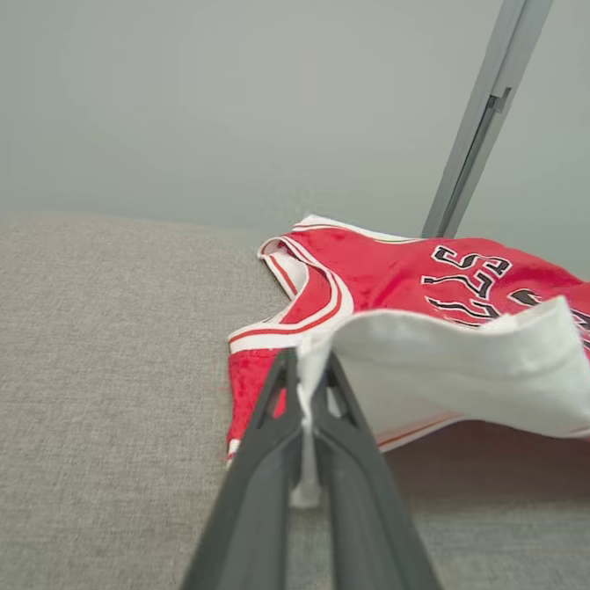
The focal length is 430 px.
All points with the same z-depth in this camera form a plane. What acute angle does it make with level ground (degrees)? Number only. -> 57
